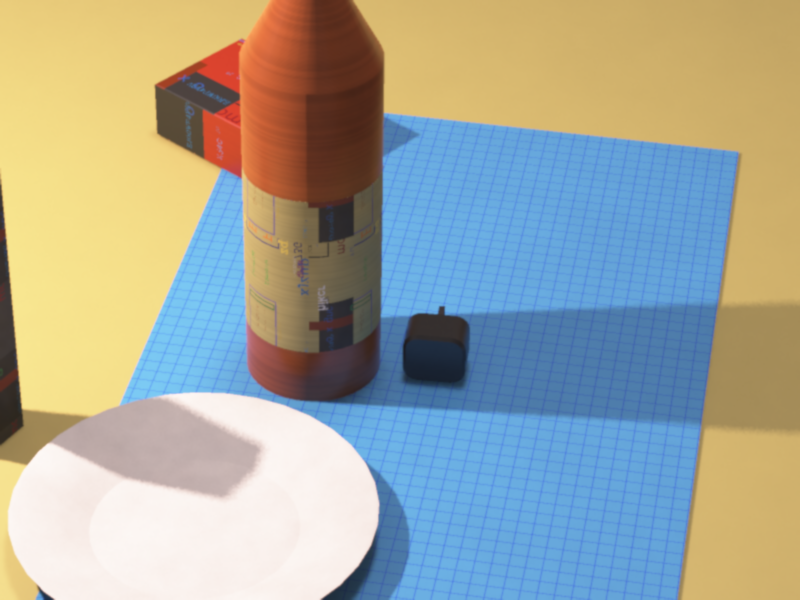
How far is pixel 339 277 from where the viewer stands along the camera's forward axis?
1604 mm

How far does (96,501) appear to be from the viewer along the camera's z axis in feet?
5.14

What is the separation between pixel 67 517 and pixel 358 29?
34.1 centimetres

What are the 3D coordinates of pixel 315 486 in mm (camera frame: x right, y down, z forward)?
(-52, 114, 1575)

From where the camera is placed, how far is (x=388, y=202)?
184.4 cm

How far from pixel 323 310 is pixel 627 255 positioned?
0.28 m

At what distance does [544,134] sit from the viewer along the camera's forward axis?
192.0 cm

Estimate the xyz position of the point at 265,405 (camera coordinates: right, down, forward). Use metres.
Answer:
(-0.085, 0.067, 1.623)

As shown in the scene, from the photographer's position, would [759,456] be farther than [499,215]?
No

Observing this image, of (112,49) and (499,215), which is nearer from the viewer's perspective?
(499,215)

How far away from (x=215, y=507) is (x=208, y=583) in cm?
6.8

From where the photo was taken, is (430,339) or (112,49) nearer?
(430,339)

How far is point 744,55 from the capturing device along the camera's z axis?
6.632ft

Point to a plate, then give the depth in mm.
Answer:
(194,504), 1568 mm

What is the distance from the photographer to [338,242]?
158.8cm

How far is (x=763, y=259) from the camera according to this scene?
5.897 ft

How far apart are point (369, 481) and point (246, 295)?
0.532 feet

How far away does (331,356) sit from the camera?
1.64 m
